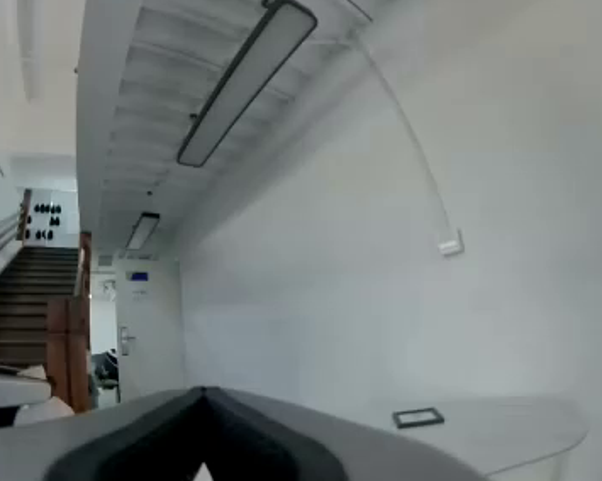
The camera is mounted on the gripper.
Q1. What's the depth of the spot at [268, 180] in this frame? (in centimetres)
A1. Roughly 196.3 cm from the viewpoint.

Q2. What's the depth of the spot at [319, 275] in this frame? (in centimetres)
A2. Roughly 151.7 cm from the viewpoint.

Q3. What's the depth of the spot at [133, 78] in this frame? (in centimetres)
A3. Roughly 123.1 cm from the viewpoint.

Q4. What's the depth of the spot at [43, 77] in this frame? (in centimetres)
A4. Roughly 194.2 cm from the viewpoint.

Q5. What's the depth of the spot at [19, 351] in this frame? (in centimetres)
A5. Roughly 141.2 cm from the viewpoint.

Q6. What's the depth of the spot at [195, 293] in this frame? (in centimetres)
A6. Roughly 274.7 cm from the viewpoint.

